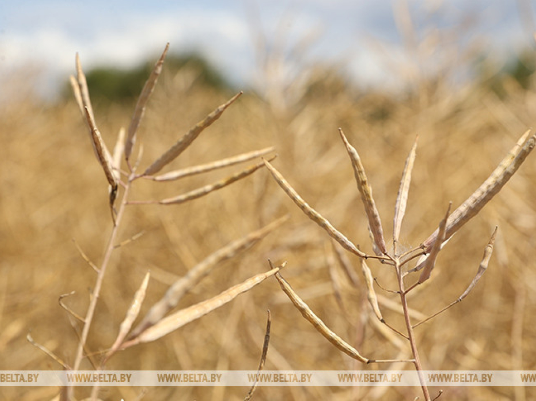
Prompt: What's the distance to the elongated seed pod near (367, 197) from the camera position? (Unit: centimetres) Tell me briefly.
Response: The elongated seed pod near (367, 197) is at a depth of 27.4 centimetres.

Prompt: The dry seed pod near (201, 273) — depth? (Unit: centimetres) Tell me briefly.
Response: Along the camera's viewing axis, the dry seed pod near (201, 273) is 28.5 centimetres out.

